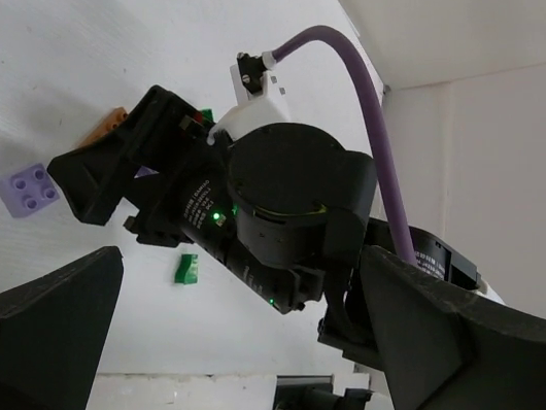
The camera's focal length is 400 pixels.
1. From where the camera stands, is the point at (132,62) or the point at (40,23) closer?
the point at (40,23)
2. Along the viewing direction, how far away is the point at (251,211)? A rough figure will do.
18 centimeters
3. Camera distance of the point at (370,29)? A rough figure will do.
91 centimeters
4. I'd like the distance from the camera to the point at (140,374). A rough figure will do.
39 centimeters
